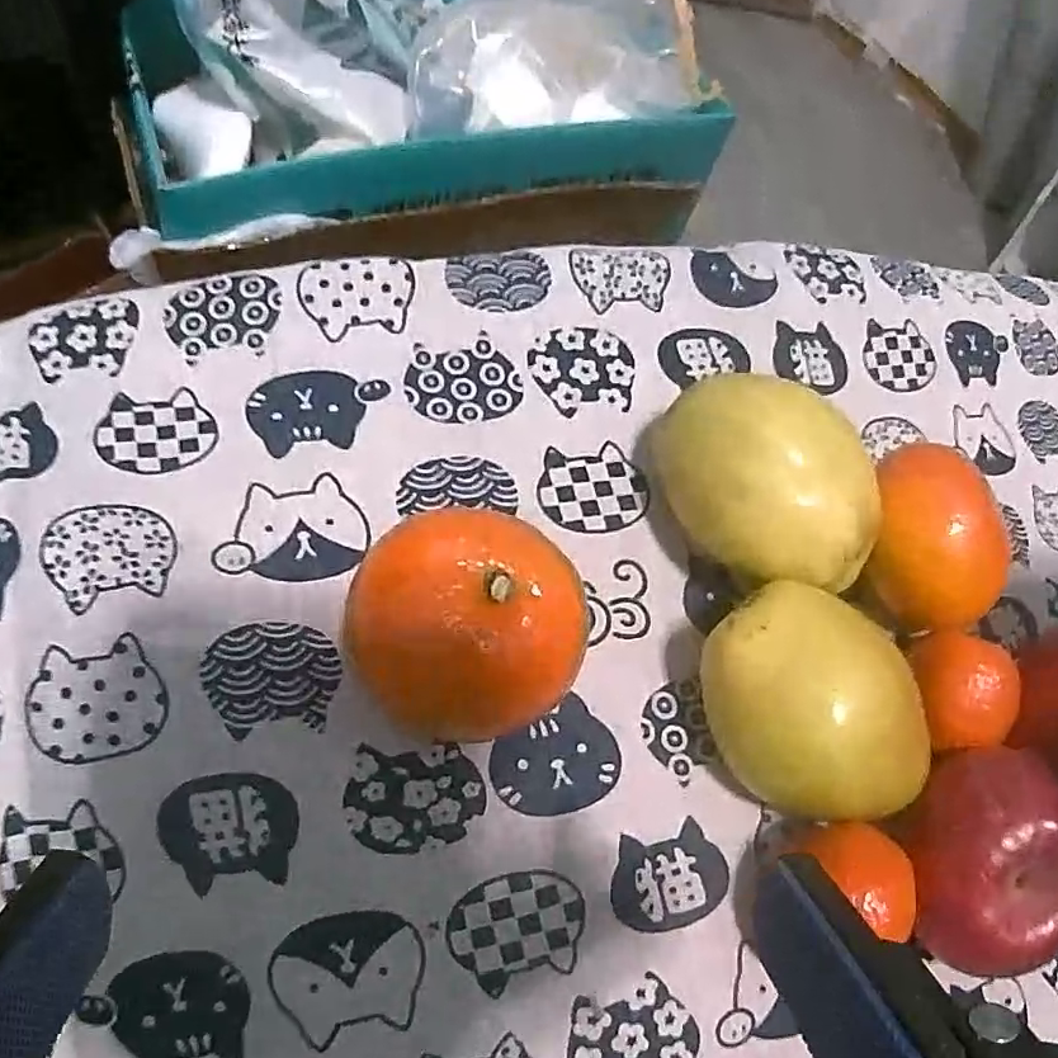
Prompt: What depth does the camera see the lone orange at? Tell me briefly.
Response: Its depth is about 18.5cm.

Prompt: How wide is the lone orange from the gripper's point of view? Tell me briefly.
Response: About 6.3cm across.

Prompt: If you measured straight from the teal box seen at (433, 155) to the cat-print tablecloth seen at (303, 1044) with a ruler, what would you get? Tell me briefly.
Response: It's about 38.9cm.

